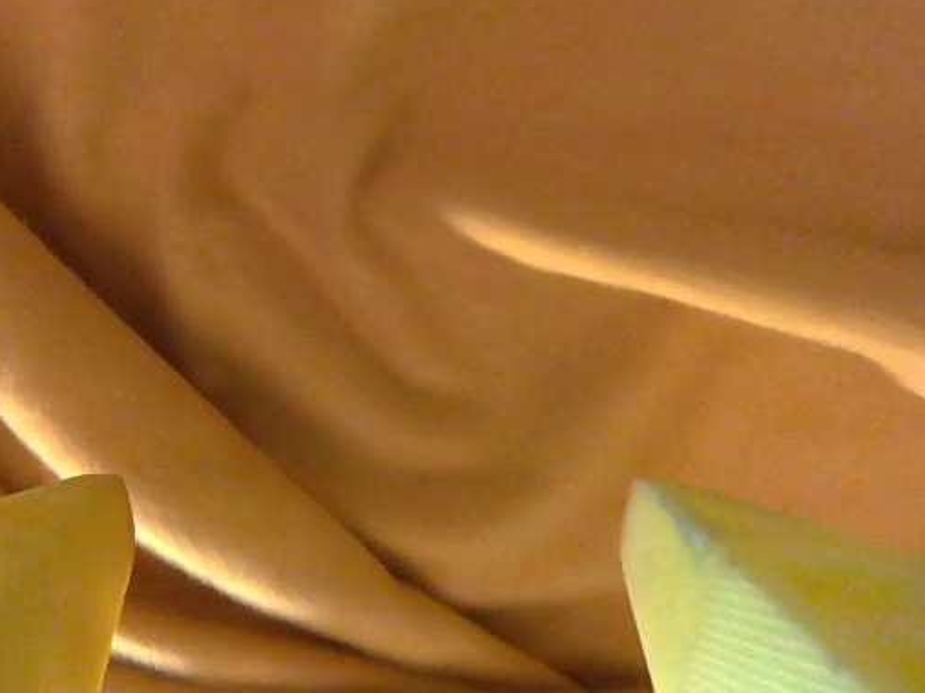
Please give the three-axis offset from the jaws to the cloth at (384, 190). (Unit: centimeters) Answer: right: 0.0; up: 2.8; forward: 4.2
